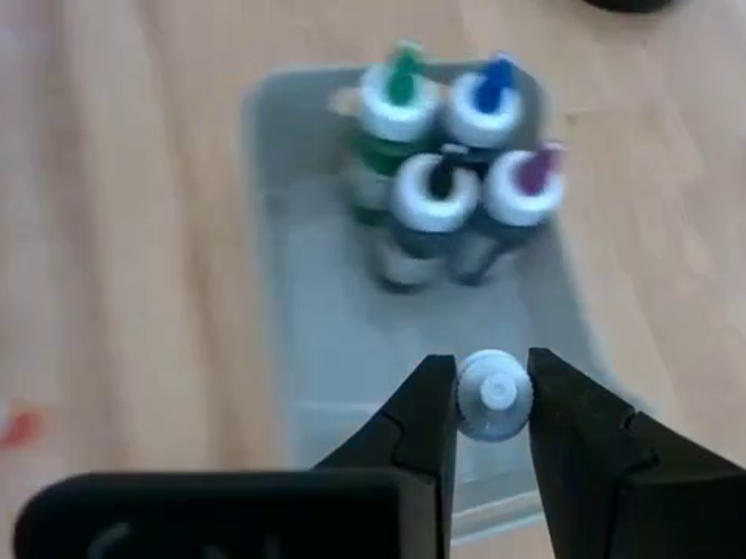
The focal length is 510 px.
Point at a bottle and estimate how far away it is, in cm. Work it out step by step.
Position in the image: (398, 95)
Edge pixels: (359, 130), (430, 138)
Size in the image = sqrt((430 - 359)**2 + (138 - 130)**2) = 71 px
Physical size ~ 3.0 cm
Distance = focal length * physical size / size in the image = 510 * 3.0 / 71 = 21.5 cm
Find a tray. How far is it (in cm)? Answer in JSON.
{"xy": [353, 333], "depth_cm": 26.3}
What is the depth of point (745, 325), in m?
0.317
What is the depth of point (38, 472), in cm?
21.8
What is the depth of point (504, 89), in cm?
20.0
